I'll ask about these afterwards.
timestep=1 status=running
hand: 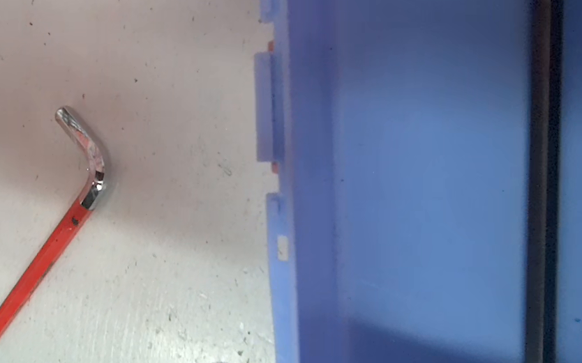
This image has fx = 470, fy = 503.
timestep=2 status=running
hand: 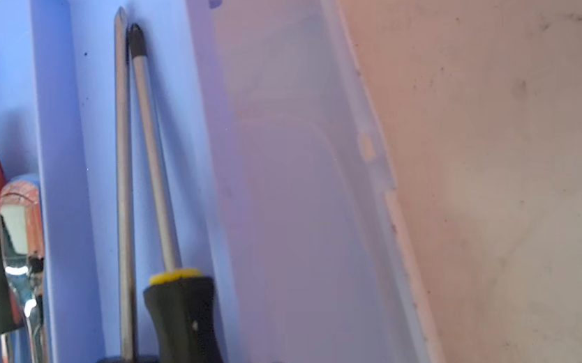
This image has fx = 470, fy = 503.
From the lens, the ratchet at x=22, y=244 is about 13.2 centimetres away.
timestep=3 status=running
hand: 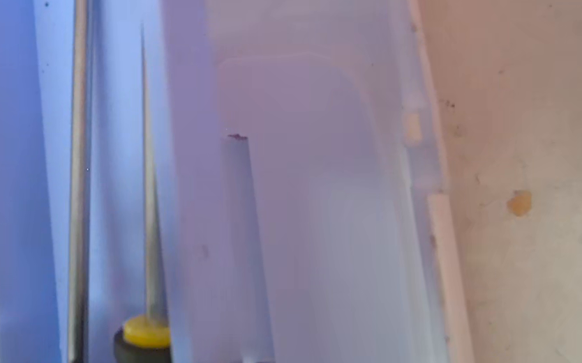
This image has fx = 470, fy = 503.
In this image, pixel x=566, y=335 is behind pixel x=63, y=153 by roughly 6.4 centimetres.
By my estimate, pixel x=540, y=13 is 17.6 centimetres from the camera.
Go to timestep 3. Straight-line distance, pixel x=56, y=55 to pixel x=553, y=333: 17.1 centimetres.
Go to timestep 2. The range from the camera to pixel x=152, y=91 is 13.5 centimetres.
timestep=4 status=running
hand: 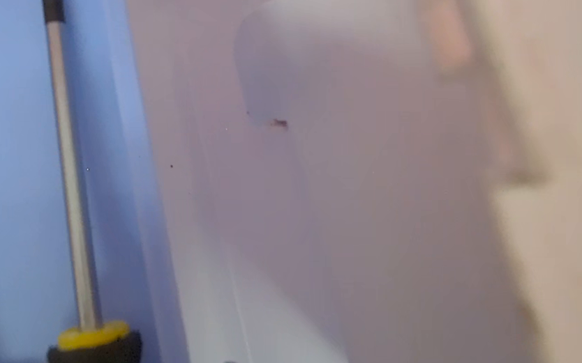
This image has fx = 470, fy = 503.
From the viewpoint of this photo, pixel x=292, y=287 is 24.4 centimetres away.
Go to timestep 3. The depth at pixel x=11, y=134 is 11.4 centimetres.
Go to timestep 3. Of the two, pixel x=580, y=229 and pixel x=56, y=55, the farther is pixel x=580, y=229.
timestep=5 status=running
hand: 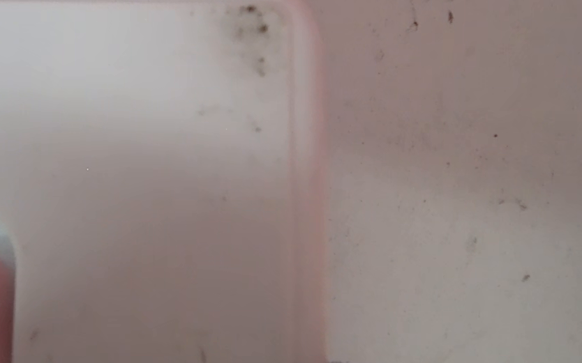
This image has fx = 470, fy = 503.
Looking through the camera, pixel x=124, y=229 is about 8.3 centimetres away.
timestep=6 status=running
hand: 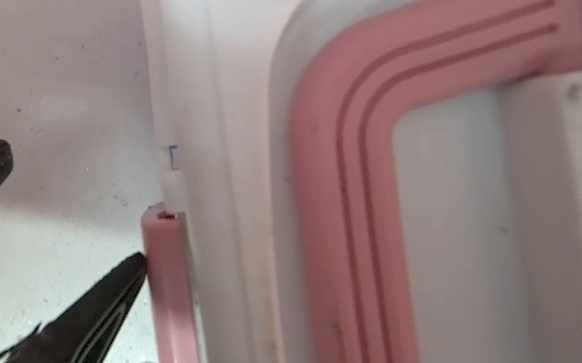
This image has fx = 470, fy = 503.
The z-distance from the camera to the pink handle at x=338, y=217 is 9.8 centimetres.
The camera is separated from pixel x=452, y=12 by 10.1 centimetres.
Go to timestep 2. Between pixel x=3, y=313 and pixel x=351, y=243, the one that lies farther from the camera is pixel x=351, y=243.
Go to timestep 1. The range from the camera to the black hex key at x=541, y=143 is 19.9 centimetres.
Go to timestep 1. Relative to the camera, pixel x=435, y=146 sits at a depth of 20.7 centimetres.
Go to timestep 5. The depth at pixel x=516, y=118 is 25.8 centimetres.
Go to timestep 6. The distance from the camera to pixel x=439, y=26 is 10.0 centimetres.
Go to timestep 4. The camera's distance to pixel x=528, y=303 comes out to 26.4 centimetres.
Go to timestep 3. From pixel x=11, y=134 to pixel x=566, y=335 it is 17.6 centimetres.
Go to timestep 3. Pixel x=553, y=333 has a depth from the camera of 18.5 centimetres.
